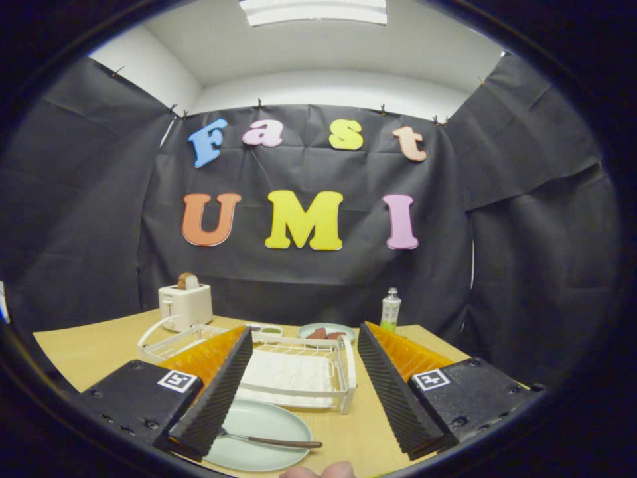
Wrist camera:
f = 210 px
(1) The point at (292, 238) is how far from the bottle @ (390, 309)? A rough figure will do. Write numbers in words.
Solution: fifty-four centimetres
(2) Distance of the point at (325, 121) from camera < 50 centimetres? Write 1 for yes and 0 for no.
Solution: 0
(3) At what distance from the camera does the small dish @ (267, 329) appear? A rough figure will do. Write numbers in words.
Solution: sixty-eight centimetres
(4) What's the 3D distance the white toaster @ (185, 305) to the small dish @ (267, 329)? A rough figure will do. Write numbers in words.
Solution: thirty-one centimetres
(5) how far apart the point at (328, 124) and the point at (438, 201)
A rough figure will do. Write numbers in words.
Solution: seventy-seven centimetres
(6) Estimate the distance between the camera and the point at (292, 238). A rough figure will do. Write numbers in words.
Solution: ninety-four centimetres
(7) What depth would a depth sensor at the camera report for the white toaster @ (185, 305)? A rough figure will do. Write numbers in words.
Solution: fifty-three centimetres
